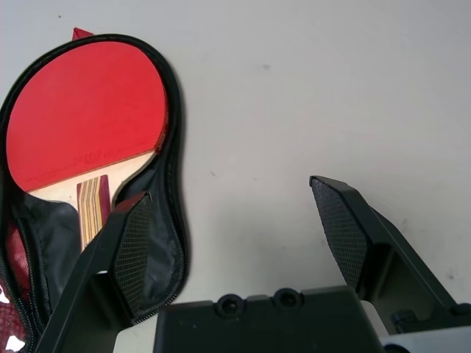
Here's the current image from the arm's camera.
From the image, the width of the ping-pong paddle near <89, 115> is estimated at 15 cm.
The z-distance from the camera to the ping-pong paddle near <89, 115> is 25 cm.
